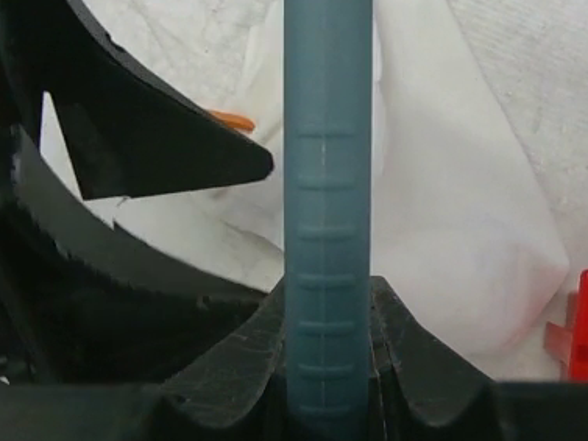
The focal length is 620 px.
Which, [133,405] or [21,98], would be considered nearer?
[133,405]

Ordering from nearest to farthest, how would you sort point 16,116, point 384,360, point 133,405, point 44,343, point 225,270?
point 133,405 < point 384,360 < point 44,343 < point 16,116 < point 225,270

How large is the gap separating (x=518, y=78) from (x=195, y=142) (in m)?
0.195

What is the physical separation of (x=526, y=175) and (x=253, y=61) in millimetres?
176

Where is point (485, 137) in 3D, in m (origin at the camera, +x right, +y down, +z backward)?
(0.108, -0.046, -0.338)

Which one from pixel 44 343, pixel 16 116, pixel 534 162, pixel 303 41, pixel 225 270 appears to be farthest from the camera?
pixel 225 270

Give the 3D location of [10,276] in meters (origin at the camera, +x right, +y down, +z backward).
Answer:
(-0.064, 0.013, -0.143)

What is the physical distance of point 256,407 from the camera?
0.071m

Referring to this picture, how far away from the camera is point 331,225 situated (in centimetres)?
7.1

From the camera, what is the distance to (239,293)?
17.6 centimetres

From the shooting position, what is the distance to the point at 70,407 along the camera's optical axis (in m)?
0.034

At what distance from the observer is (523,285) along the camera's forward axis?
1.070 feet

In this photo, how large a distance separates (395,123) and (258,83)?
88 mm

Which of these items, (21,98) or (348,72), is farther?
(21,98)

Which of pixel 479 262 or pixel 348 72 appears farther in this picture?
pixel 479 262

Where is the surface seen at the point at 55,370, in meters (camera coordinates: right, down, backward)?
(-0.059, 0.037, -0.158)

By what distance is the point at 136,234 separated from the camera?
1.264ft

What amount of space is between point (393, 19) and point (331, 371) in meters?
0.317

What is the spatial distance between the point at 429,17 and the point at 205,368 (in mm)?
313

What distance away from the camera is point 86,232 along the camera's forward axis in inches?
5.80

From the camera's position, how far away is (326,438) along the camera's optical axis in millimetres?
80

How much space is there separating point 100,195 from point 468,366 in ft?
0.653

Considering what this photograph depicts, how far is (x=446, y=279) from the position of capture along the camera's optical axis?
337mm
